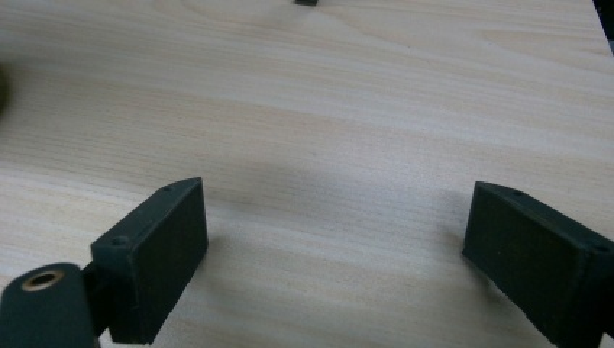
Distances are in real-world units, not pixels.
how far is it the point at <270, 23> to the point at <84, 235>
15.3 cm
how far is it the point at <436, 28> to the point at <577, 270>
17.6 cm
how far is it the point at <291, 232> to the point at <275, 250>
0.9 cm
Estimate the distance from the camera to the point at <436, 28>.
19.6 cm
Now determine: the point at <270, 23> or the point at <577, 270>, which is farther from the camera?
the point at <270, 23>
